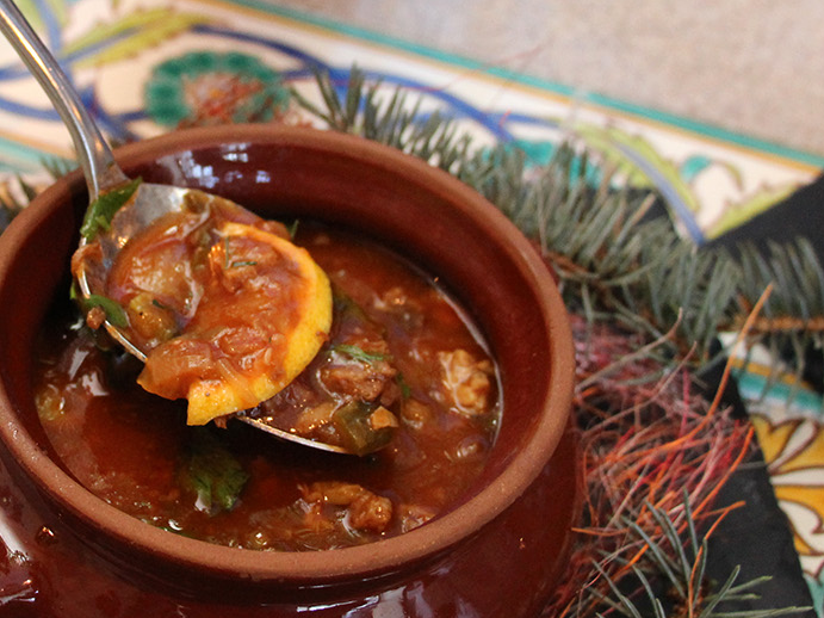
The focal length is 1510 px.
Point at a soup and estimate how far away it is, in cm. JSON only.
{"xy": [271, 479], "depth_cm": 30.8}
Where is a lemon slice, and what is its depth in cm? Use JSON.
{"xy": [245, 325], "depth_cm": 30.8}
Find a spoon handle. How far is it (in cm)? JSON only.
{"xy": [5, 16], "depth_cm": 34.2}
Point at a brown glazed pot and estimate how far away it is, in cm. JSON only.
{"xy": [249, 598], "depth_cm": 27.6}
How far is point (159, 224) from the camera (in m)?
0.332
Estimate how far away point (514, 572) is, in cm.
29.4
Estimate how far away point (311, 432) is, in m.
0.304
